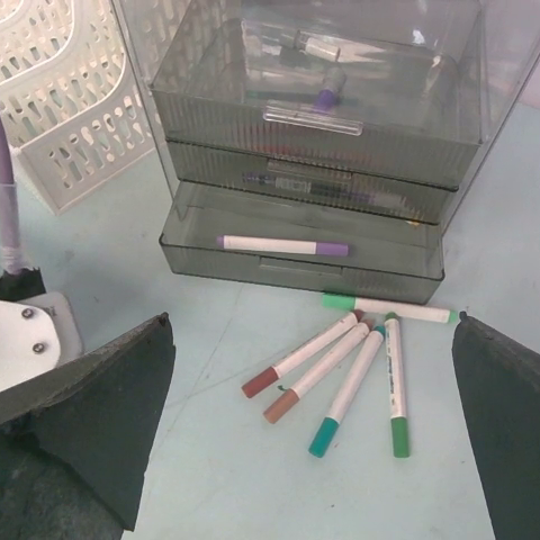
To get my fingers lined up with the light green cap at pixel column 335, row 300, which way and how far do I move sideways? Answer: 0.018 meters to the right
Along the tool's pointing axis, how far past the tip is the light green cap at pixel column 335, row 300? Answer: Approx. 0.174 meters
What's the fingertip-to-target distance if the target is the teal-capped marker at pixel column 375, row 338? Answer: Approx. 0.280 meters
